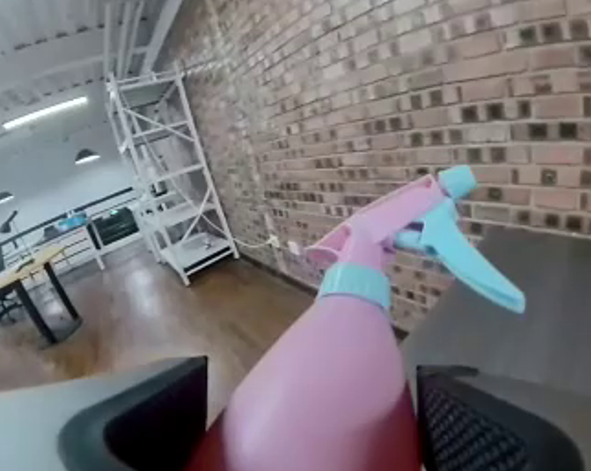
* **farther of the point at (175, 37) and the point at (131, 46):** The point at (131, 46)
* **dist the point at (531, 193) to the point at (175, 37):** 9.2 feet
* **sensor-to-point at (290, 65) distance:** 3.7 feet
